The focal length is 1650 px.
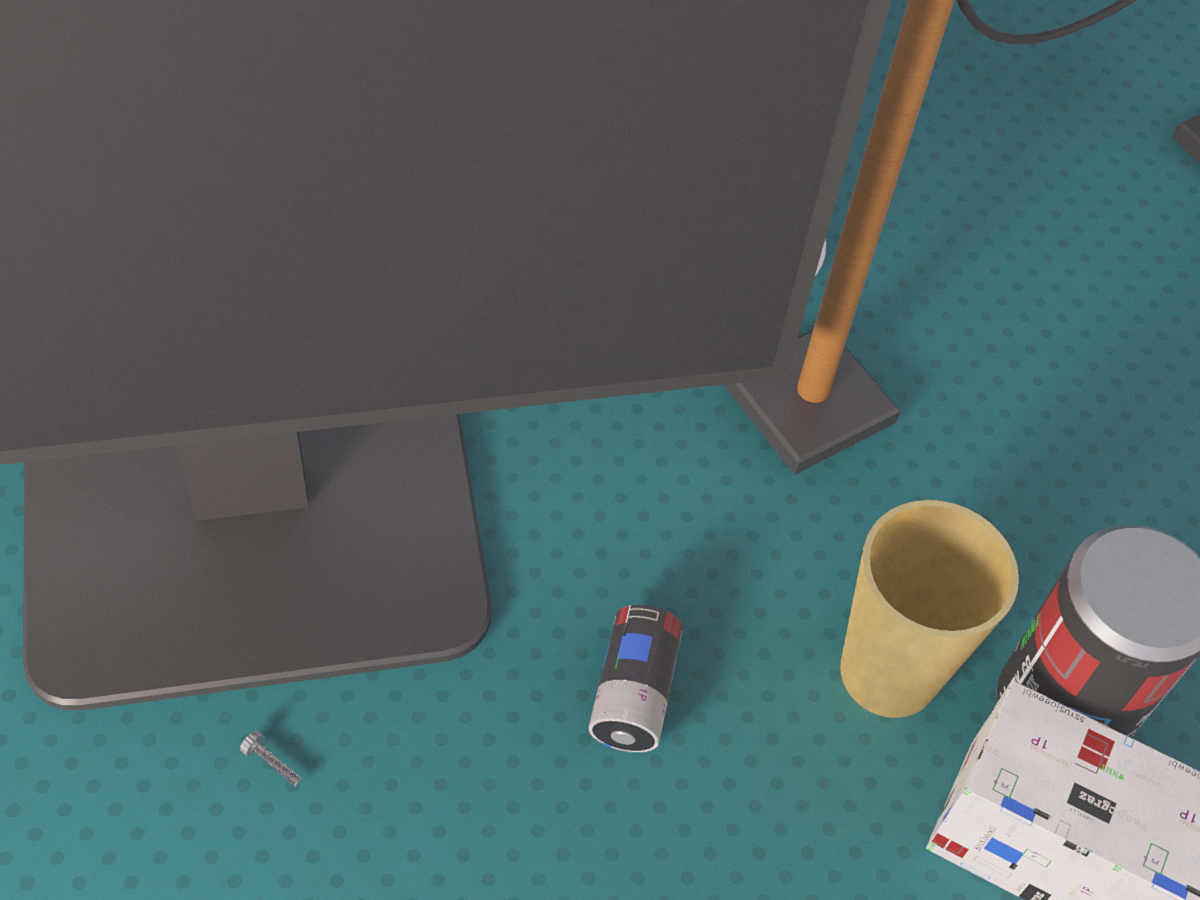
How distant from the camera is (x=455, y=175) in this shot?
62.8cm

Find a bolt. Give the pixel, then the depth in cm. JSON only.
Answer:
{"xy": [257, 748], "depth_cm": 75.2}

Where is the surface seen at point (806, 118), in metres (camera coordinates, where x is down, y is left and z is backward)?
(-0.128, -0.080, -0.637)

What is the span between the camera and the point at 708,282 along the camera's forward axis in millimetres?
712

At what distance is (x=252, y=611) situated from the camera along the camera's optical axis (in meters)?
0.788

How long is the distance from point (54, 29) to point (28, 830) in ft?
1.218

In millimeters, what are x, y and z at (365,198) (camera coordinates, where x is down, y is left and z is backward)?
(-96, 90, -629)

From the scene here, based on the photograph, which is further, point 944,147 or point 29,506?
point 944,147

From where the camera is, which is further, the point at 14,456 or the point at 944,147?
the point at 944,147

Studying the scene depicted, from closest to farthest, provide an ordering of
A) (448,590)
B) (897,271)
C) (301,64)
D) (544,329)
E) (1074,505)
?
(301,64) < (544,329) < (448,590) < (1074,505) < (897,271)

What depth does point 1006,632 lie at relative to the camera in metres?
0.822

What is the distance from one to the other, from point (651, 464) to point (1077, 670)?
24.9cm

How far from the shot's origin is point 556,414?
2.874 feet

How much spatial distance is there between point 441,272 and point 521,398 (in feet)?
0.339

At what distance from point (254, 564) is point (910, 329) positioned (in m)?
0.384

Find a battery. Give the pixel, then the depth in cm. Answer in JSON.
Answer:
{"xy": [636, 678], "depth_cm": 75.7}

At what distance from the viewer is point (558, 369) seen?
0.746m

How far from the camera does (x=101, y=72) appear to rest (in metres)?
0.555

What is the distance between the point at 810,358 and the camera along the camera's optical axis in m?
0.848
